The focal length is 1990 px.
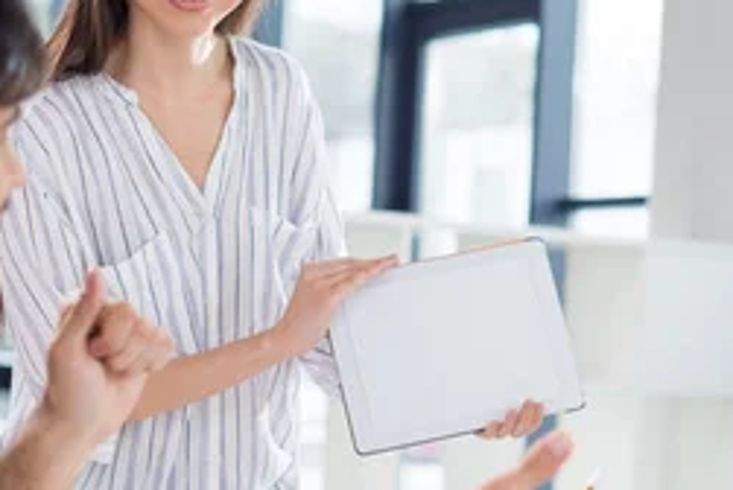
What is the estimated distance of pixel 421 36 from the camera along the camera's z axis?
6.64 m

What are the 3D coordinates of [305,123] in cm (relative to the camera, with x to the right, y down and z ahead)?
(-7, -14, 234)

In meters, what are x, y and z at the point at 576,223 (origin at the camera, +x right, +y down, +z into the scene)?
(0.63, -0.07, 5.97)

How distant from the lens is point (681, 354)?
4.67m

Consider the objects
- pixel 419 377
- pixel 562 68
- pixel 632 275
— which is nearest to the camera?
pixel 419 377

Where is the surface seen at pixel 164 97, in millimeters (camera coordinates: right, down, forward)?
(-228, -167, 2298)

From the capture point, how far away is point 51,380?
64.4 inches

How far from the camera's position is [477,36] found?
6408 millimetres

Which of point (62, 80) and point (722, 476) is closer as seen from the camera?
point (62, 80)

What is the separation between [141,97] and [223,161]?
0.41 ft

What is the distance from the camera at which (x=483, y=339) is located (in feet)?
6.74

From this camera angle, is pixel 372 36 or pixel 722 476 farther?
pixel 372 36

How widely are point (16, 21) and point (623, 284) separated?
3.62 metres

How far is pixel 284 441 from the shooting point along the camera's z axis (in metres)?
2.28

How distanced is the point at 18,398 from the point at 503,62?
13.6 feet

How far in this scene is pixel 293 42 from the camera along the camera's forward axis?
7371mm

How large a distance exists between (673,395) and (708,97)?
0.75m

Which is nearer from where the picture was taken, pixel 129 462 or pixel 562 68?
pixel 129 462

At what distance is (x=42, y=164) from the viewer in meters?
2.20

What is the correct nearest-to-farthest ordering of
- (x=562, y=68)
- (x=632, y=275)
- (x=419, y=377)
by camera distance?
(x=419, y=377)
(x=632, y=275)
(x=562, y=68)

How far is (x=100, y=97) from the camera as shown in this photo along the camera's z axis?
2253 mm

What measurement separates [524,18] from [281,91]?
12.6 feet

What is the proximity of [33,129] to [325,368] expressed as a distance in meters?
0.41
